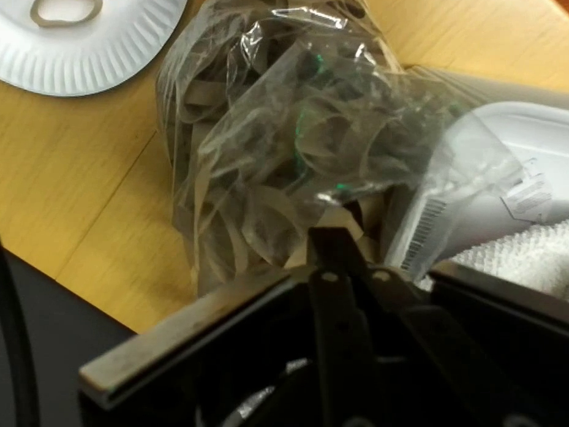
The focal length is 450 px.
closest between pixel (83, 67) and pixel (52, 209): Pixel (83, 67).
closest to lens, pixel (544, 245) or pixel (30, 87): Pixel (544, 245).
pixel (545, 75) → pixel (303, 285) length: 12 inches.
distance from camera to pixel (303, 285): 5 inches.
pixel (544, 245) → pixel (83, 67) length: 14 inches.
